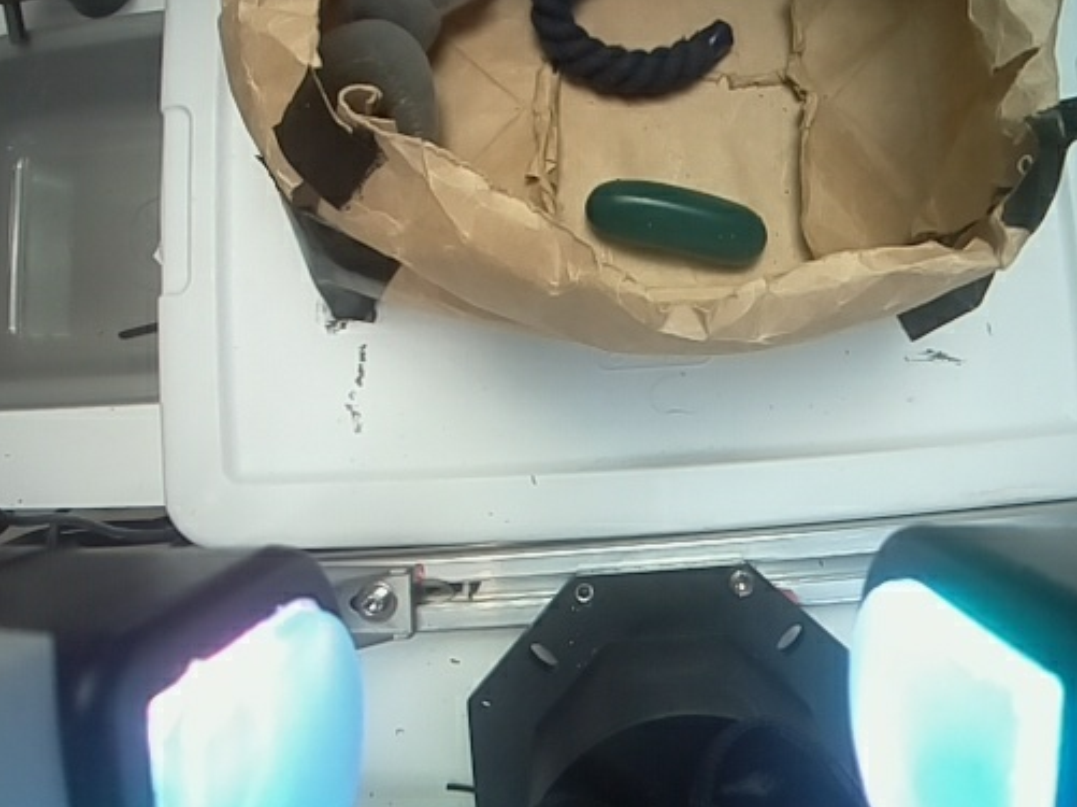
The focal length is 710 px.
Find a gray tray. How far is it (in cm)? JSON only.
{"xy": [33, 227], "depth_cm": 30.7}
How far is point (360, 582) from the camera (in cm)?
28.0
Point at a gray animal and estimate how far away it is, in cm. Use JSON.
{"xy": [381, 52], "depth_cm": 25.9}
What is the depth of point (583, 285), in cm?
16.6
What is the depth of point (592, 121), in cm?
29.7
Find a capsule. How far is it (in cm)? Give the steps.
Pixel: (676, 222)
Edges: (588, 201), (764, 245)
Size in the image = sqrt((764 - 588)**2 + (245 - 201)**2) = 181 px
Real size ~ 7.2 cm
Depth = focal length * real size / size in the image = 710 * 7.2 / 181 = 28.2 cm
